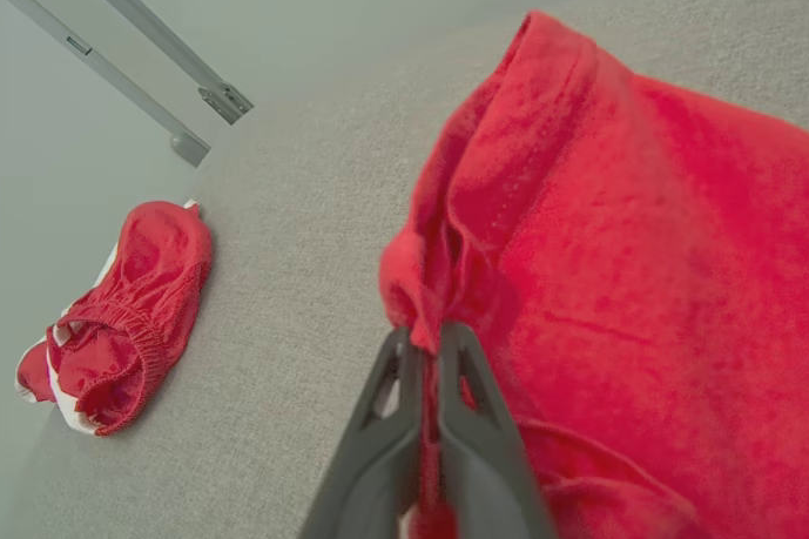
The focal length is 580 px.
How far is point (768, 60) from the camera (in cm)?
26.7
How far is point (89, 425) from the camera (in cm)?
39.2
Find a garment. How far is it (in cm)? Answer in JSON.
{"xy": [98, 364], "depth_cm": 41.7}
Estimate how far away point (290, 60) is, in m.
0.968
